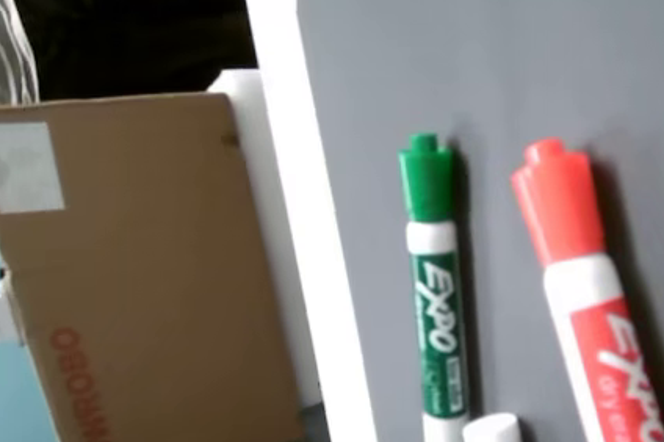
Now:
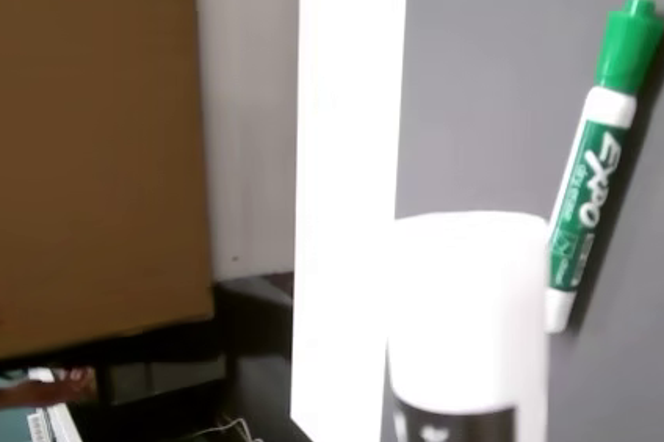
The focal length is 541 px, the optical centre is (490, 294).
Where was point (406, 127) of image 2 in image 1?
[348, 266]
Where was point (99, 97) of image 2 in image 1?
[182, 274]
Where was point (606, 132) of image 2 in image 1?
[425, 261]
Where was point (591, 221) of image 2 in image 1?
[446, 347]
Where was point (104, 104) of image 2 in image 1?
[186, 278]
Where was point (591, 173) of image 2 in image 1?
[426, 301]
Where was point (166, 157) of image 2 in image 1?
[244, 310]
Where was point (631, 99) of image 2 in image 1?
[447, 224]
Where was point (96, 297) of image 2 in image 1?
[201, 440]
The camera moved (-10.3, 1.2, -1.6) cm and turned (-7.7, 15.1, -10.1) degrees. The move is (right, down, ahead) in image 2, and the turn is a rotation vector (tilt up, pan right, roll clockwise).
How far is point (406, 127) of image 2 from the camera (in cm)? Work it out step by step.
In image 1: (348, 266)
Lens distortion: small
With the camera's turn undone = (348, 266) rotated by (7.7, -15.1, 10.1) degrees = (191, 143)
Disparity in x = 191 - 406 = -215 px
Pixels from centre = 191 - 490 = -299 px
Depth = (focal length × move right - pixels from centre × move ahead) / disparity = (541 × (-10.3) - (-299) × (-1.6)) / (-215) = (-5572.3 - 478.4) / (-215) = -6050.7 / (-215) = 28.1 cm
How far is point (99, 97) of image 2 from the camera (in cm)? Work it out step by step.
In image 1: (182, 274)
Lens distortion: small
With the camera's turn undone = (182, 274) rotated by (7.7, -15.1, 10.1) degrees = (-39, 105)
Disparity in x = -39 - 99 = -138 px
Pixels from centre = -39 - 490 = -529 px
Depth = (focal length × move right - pixels from centre × move ahead) / disparity = (541 × (-10.3) - (-529) × (-1.6)) / (-138) = (-5572.3 - 846.4) / (-138) = -6418.7 / (-138) = 46.5 cm
